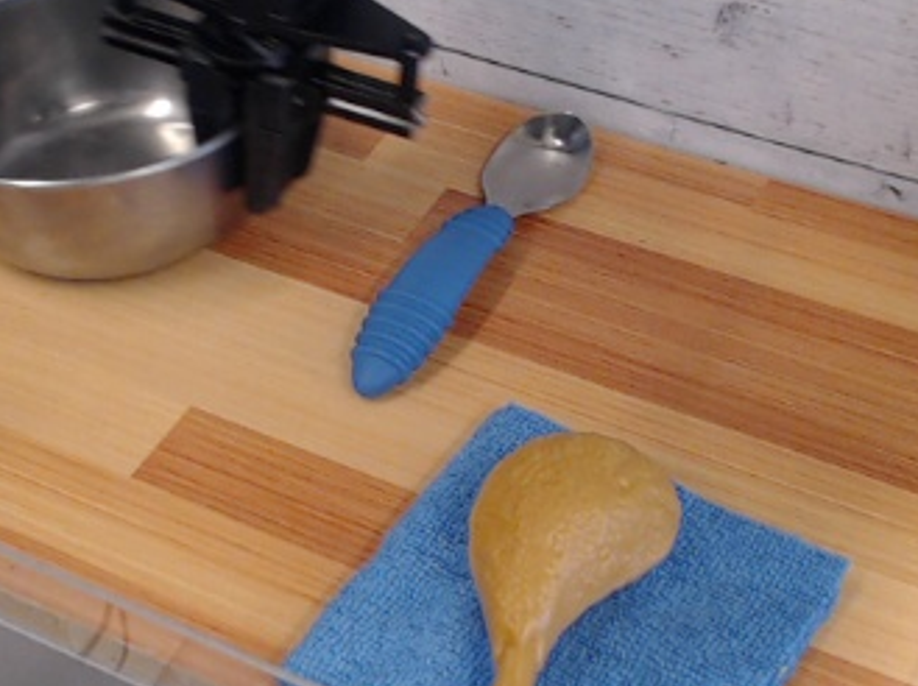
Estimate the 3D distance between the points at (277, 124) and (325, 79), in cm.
1.9
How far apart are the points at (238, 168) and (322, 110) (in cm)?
3.7
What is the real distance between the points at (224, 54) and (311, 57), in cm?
2.8
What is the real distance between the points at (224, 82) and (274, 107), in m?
0.02
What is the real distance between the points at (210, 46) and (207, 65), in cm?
0.6
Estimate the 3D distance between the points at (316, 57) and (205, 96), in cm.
3.6
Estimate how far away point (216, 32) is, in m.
0.49
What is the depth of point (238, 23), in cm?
47.3
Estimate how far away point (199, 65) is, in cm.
48.7
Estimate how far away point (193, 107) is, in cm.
49.7
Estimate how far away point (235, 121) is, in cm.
50.6
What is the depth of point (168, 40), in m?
0.50
